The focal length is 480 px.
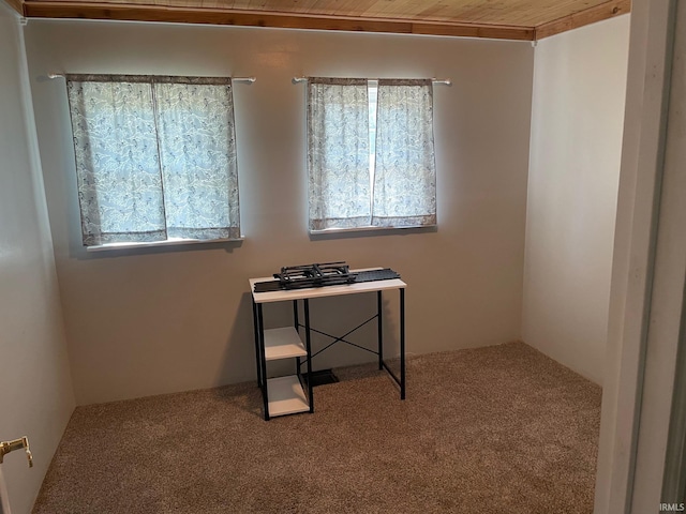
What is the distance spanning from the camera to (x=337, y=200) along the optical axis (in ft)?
11.1

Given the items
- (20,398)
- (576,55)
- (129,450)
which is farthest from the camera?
(576,55)

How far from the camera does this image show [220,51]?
3051 mm

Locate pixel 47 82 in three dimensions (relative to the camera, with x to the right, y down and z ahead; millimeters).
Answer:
(-1716, -1012, 2799)

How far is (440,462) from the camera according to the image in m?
2.52

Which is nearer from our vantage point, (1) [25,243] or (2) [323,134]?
(1) [25,243]

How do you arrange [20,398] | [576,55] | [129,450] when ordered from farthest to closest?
1. [576,55]
2. [129,450]
3. [20,398]

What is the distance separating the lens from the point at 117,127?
9.53 ft

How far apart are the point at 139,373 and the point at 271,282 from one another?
111 cm

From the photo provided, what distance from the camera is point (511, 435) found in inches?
108

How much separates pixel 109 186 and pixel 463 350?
9.37 ft

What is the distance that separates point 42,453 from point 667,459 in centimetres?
280

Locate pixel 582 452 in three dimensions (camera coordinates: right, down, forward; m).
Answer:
(1.28, 1.05, 2.58)

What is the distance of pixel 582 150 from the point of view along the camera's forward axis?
3.25 m

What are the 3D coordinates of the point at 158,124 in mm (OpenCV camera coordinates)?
(-1141, -817, 2973)

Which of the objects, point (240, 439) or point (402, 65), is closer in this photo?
point (240, 439)

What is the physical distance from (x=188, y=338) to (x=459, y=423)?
186cm

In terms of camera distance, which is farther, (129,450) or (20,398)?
(129,450)

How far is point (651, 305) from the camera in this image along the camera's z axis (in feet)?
2.01

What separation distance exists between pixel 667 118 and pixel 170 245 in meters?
3.00

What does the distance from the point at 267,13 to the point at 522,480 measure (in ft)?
10.0

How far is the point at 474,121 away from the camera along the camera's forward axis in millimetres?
3605

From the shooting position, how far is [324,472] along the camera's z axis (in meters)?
2.47
